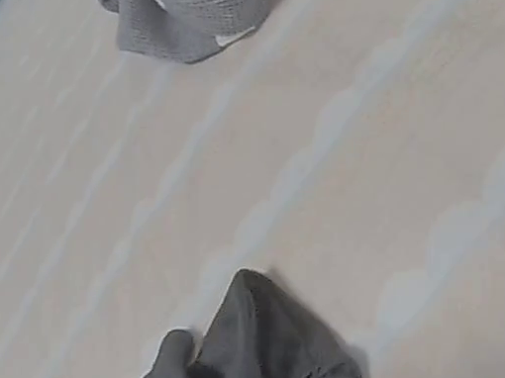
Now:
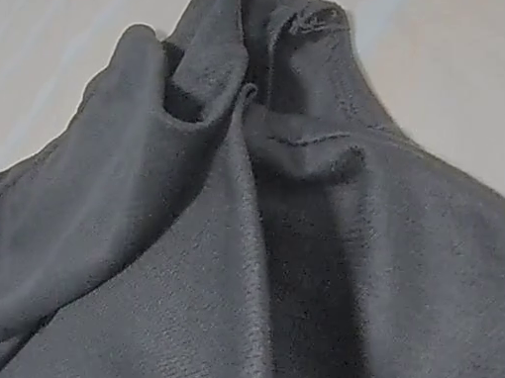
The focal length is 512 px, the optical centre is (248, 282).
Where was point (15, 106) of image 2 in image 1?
out of view
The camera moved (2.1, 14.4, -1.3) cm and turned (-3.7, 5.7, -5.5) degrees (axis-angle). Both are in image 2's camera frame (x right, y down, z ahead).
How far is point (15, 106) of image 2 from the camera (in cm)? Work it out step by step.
Same point in image 1: out of view, so can't triangulate
Depth ≈ 28.8 cm
